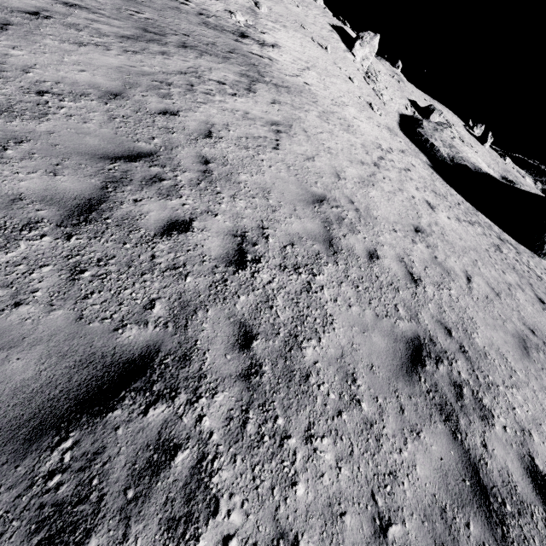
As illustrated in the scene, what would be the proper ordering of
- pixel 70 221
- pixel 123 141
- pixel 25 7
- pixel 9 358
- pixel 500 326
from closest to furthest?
pixel 9 358
pixel 70 221
pixel 123 141
pixel 500 326
pixel 25 7

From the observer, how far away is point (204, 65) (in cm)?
975

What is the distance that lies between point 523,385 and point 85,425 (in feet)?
21.8

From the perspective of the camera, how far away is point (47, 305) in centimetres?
266

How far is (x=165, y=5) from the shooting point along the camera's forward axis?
44.4 feet

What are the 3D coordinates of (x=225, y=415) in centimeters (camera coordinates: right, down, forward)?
(-43, 131, 250)

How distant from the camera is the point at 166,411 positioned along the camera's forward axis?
2.35 metres

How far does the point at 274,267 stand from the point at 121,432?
9.27ft

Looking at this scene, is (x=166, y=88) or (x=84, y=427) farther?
(x=166, y=88)

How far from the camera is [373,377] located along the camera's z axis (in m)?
3.55

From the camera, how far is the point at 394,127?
94.4ft

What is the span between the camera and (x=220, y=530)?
1949 mm

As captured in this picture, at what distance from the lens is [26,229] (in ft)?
10.3

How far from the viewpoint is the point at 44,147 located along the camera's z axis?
419cm

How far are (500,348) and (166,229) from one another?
22.3ft

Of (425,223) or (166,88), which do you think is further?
(425,223)

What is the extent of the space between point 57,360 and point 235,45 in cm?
1764

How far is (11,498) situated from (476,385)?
217 inches

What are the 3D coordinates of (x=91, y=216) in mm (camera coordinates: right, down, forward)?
(-2397, -750, 3609)

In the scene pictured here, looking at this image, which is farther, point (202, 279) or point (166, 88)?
point (166, 88)

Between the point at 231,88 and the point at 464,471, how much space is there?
11355mm

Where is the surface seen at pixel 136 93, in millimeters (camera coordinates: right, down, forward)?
(-3262, -4278, 6504)

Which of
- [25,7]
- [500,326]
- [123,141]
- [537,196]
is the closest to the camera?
[123,141]
